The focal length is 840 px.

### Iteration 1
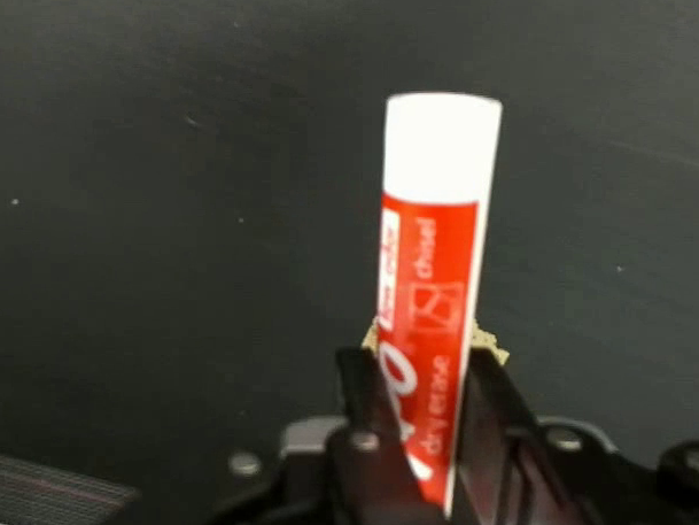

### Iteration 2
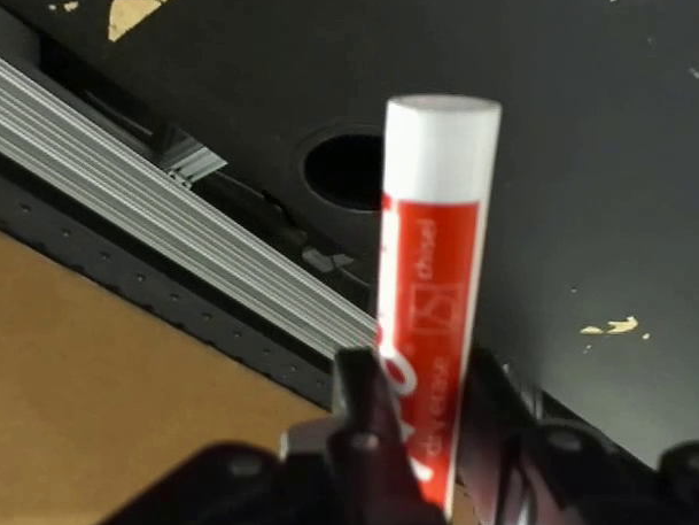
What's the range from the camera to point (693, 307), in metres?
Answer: About 0.624 m.
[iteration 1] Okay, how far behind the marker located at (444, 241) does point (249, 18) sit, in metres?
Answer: Point (249, 18) is 0.094 m farther back.
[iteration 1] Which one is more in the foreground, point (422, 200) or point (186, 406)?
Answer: It's point (422, 200).
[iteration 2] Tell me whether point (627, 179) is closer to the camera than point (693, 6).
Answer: No.
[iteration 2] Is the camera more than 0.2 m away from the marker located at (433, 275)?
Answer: No.
